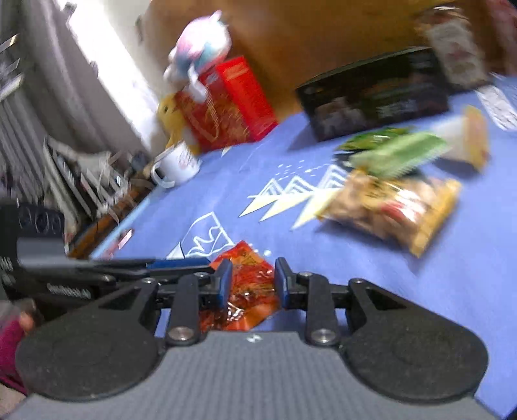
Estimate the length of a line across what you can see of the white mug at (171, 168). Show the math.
Real size ~ 10.8 cm
Edge pixels: (154, 181), (192, 154)
Size in the image = sqrt((192 - 154)**2 + (181 - 154)**2) = 47 px
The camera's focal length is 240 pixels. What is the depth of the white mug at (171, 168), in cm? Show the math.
Depth = focal length * real size / size in the image = 240 * 10.8 / 47 = 55.1 cm
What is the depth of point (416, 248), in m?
0.10
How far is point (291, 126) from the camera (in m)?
0.45
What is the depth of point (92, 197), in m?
0.75
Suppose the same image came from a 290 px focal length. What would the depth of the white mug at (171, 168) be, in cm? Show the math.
Depth = focal length * real size / size in the image = 290 * 10.8 / 47 = 66.6 cm
